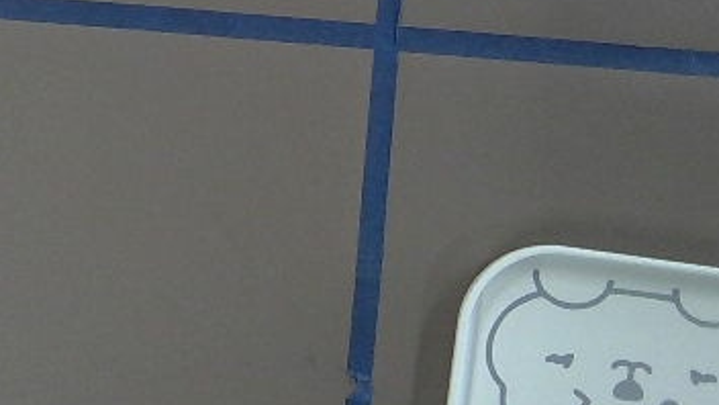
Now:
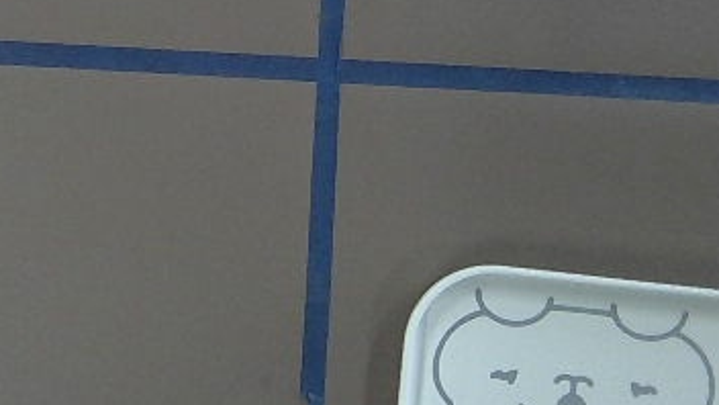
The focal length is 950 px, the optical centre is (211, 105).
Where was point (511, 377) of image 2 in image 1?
[567, 361]
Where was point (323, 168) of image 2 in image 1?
[378, 140]
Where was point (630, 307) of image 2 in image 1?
[693, 293]
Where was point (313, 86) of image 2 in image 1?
[370, 54]
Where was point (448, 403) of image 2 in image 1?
[501, 387]
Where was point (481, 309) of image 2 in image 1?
[538, 291]
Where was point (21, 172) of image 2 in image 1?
[63, 136]
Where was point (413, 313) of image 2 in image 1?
[468, 294]
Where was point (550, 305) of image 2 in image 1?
[610, 289]
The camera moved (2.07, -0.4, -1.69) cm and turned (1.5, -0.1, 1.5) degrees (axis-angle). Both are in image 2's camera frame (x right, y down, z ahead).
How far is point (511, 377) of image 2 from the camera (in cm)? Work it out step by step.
In image 1: (567, 361)
Lens distortion: small
Corrected for the turn = (567, 361) rotated by (-1.5, 0.1, -1.5) degrees = (578, 379)
Disparity in x = 578 − 511 = 67 px
Pixels from centre = 578 − 211 = 367 px
Depth = (focal length × move right − pixels from centre × move ahead) / disparity = (950 × 2.07 − 367 × (-1.69)) / 67 = (1966.5 − (-620.23)) / 67 = 2586.73 / 67 = 38.6 cm
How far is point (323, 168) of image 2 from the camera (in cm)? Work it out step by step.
In image 1: (378, 140)
Lens distortion: small
Corrected for the turn = (378, 140) rotated by (-1.5, 0.1, -1.5) degrees = (381, 161)
Disparity in x = 381 − 323 = 58 px
Pixels from centre = 381 − 211 = 170 px
Depth = (focal length × move right − pixels from centre × move ahead) / disparity = (950 × 2.07 − 170 × (-1.69)) / 58 = (1966.5 − (-287.3)) / 58 = 2253.8 / 58 = 38.9 cm
